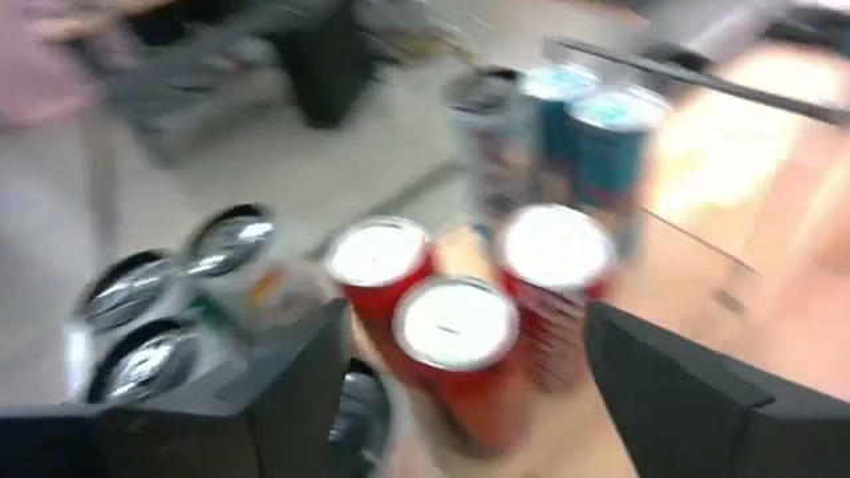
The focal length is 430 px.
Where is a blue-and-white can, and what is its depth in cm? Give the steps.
Location: (555, 85)
Opposite edges: (537, 187), (564, 63)
Size in pixels = √((564 − 537)² + (187 − 63)²) = 127 px
Actual size ≈ 9.5 cm
Depth = focal length × actual size / size in pixels = 430 × 9.5 / 127 = 32.2 cm
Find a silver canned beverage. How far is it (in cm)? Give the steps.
Location: (492, 113)
Opposite edges: (464, 160), (530, 146)
Size in pixels = √((530 − 464)² + (160 − 146)²) = 67 px
Actual size ≈ 4.6 cm
Depth = focal length × actual size / size in pixels = 430 × 4.6 / 67 = 29.5 cm
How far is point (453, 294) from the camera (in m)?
0.219
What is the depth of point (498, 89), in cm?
28.3
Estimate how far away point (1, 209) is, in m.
2.610
